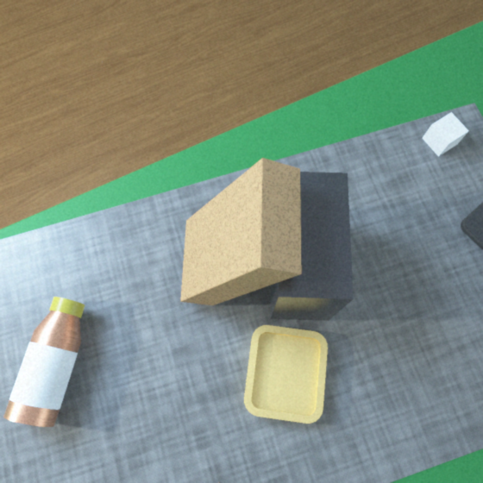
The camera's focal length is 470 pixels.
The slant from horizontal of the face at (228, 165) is 0°.
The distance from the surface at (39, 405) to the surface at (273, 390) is 0.209 meters.
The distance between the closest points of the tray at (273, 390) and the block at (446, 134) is 0.248 meters.
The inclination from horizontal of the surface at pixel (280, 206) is 28°.
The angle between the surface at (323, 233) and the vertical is 90°.
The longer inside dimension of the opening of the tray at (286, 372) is 0.070 meters.
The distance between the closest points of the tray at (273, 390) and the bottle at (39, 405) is 0.161 meters.
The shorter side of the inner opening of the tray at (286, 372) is 0.060 meters.
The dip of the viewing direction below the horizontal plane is 72°.
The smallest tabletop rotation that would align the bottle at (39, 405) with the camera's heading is 12°.
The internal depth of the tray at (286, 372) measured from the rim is 0.008 meters.
